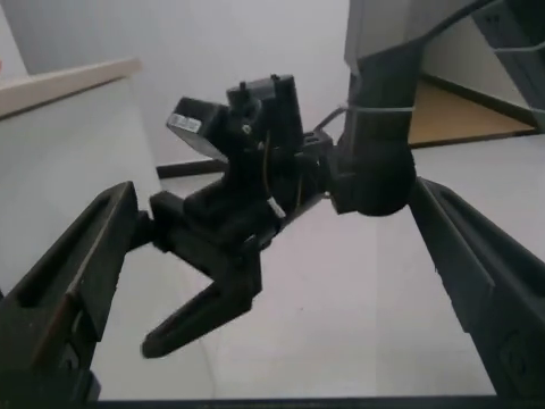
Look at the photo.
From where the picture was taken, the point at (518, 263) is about 0.09 m away.
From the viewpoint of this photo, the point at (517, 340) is 0.08 m away.
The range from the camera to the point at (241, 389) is 0.74 m.
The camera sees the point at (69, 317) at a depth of 0.08 m.
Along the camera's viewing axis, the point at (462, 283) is 0.10 m out.
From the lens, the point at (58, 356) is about 0.07 m away.
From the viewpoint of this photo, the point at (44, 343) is 0.07 m away.
